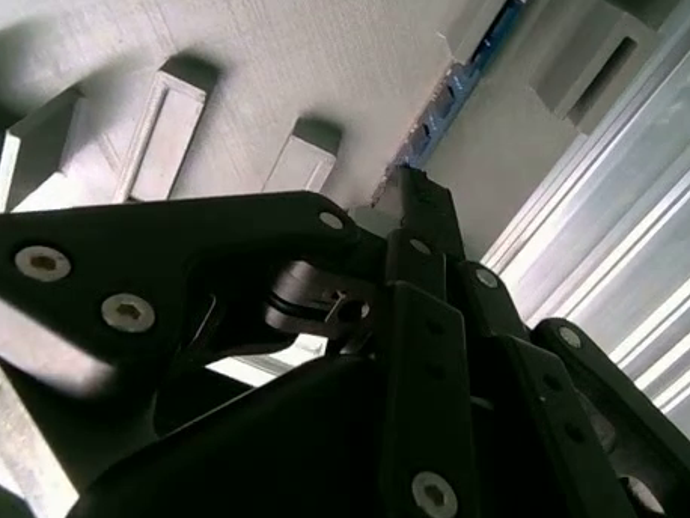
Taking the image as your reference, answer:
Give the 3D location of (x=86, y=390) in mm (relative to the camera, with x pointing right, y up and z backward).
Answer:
(-30, -16, -72)

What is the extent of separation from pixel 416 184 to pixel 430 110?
0.05m

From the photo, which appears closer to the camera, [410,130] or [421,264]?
[421,264]

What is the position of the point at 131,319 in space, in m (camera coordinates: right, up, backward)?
(-0.026, -0.008, -0.076)

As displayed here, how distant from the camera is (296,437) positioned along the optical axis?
0.07 meters

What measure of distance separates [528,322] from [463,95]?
0.407 feet

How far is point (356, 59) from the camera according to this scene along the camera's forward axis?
0.648 ft

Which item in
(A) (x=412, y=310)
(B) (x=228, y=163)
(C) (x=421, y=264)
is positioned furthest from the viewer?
(B) (x=228, y=163)

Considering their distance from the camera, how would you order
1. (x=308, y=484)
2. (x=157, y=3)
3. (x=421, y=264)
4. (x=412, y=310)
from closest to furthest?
1. (x=308, y=484)
2. (x=412, y=310)
3. (x=421, y=264)
4. (x=157, y=3)

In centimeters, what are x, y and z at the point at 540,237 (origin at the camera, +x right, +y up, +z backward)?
(7.9, 0.9, -23.8)

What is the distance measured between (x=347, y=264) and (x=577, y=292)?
0.557ft

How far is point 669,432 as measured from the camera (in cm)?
10.5

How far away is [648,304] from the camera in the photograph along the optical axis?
25.5cm

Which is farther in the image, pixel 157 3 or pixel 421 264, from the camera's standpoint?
pixel 157 3

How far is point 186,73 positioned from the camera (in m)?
0.20

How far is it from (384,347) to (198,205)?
4.0 centimetres

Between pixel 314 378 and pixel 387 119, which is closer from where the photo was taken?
pixel 314 378

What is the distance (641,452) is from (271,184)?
151 mm

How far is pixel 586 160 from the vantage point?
219 millimetres

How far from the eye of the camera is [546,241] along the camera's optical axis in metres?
0.24

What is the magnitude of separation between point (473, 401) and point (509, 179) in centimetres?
13.9

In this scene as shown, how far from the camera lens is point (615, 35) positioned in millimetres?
165

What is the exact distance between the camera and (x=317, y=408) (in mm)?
80
